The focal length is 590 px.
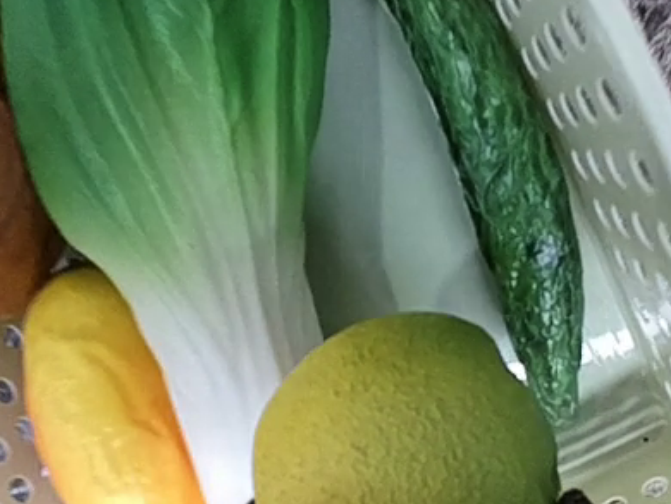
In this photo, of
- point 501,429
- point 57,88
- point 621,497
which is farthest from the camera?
point 621,497

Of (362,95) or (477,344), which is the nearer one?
(477,344)

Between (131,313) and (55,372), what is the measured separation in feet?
0.091

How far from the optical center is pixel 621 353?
0.561 ft

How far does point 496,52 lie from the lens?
0.451 feet

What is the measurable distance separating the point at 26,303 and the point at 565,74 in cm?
15.7

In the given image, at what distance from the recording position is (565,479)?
183 mm

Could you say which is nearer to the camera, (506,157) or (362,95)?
(506,157)

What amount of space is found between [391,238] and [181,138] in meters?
0.076

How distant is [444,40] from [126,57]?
7.7 cm

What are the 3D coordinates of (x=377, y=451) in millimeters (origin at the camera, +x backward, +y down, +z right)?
(-79, 28, 5)

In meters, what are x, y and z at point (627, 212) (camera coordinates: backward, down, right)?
(-0.119, -0.008, 0.064)

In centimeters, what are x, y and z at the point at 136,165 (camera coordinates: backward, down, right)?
(-12.9, -1.9, -4.6)

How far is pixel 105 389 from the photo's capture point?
0.497 ft

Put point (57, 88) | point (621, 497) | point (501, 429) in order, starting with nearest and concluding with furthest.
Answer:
point (501, 429) < point (57, 88) < point (621, 497)

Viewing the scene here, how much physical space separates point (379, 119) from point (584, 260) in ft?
0.245

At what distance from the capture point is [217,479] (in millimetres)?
152

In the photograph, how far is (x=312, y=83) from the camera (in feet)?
0.484

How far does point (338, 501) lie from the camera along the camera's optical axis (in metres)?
0.077

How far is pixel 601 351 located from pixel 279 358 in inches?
4.01

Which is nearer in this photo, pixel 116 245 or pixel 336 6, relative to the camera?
pixel 116 245

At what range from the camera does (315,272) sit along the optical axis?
185 millimetres

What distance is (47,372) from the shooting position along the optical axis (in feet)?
0.495
